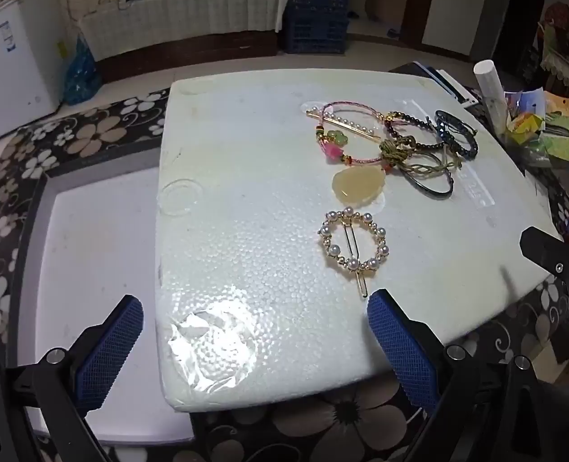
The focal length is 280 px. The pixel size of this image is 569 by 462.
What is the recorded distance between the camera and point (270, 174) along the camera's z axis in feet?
0.574

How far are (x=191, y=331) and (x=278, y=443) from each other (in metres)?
0.129

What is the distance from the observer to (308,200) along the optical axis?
165mm

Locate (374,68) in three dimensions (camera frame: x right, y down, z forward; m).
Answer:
(0.624, -1.060, 1.546)

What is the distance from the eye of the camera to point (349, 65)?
152.6cm

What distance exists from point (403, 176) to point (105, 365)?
0.202 metres

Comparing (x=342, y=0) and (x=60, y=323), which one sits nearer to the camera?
(x=60, y=323)

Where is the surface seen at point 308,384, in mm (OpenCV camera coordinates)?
(12, 69, 111)

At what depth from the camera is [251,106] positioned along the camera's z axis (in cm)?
21.8

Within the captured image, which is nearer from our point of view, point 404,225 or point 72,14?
point 404,225

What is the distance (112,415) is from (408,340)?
0.221 meters

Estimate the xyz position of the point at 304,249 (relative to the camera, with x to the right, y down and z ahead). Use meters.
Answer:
(0.010, 0.010, 0.148)

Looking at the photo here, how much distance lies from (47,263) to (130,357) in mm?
148

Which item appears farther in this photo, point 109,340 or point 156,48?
point 156,48

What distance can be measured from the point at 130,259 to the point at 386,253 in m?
0.220

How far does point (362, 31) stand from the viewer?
206.4 cm

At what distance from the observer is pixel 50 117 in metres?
1.095

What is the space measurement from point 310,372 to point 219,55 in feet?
5.698

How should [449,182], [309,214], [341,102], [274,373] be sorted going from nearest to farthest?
[274,373], [309,214], [449,182], [341,102]

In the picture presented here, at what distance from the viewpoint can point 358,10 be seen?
8.054 ft

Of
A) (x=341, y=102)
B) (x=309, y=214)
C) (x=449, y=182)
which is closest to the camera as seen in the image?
(x=309, y=214)

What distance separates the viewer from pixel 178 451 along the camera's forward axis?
0.151 m

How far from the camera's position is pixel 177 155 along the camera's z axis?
0.593 ft
